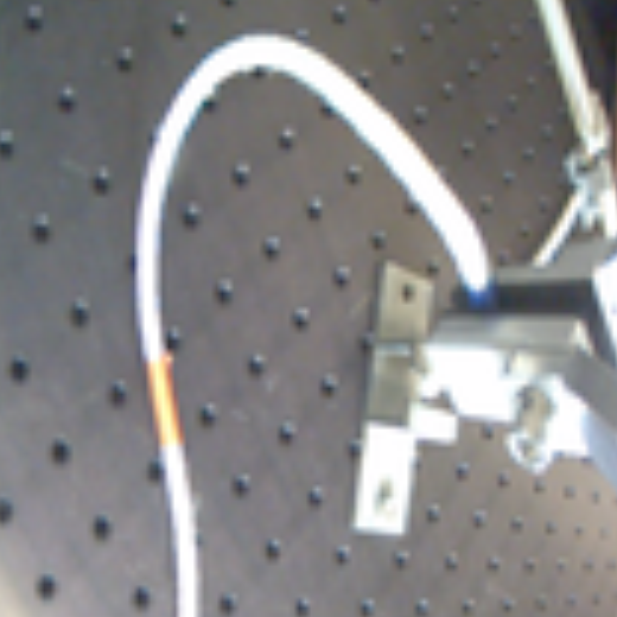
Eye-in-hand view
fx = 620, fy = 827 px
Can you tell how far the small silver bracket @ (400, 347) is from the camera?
approximately 25.6 cm
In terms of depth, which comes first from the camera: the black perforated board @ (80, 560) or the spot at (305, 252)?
the black perforated board @ (80, 560)
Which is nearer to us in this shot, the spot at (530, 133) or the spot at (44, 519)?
the spot at (44, 519)
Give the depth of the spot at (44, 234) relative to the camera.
approximately 20.3 cm
